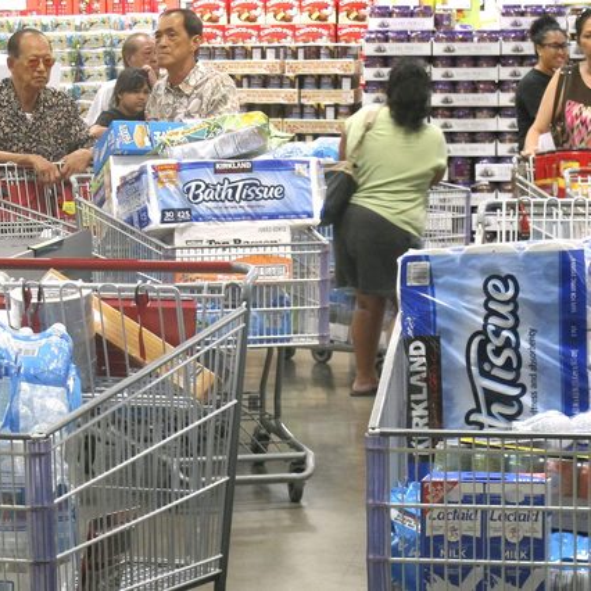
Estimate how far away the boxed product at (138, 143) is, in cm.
1065.5
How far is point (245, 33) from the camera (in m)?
25.552
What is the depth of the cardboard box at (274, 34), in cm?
2539.6
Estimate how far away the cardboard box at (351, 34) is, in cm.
2555.2
